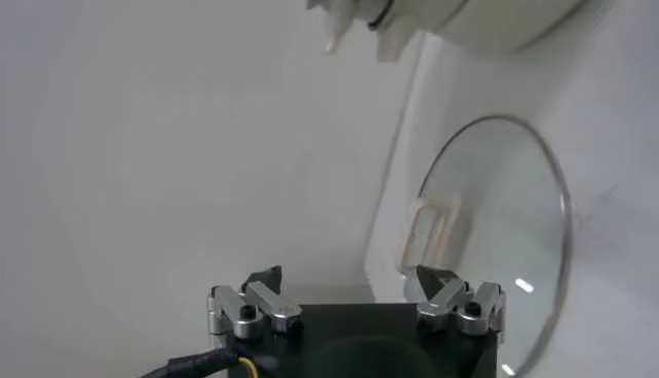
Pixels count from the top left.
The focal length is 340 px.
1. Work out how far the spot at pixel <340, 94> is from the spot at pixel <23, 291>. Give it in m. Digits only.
0.767
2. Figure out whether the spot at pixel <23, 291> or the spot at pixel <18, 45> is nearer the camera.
spot at pixel <18, 45>
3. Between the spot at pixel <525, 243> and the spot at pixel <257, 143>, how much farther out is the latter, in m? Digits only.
0.379
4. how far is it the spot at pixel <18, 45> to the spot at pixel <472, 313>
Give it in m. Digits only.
0.793
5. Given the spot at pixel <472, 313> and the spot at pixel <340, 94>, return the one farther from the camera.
spot at pixel <340, 94>
